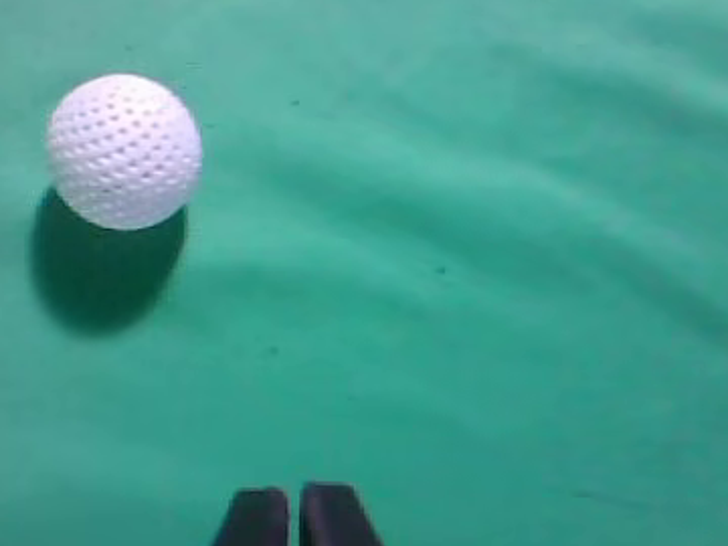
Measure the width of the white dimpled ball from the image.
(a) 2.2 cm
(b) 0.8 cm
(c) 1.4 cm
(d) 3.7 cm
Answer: d
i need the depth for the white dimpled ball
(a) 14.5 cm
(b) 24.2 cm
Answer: b
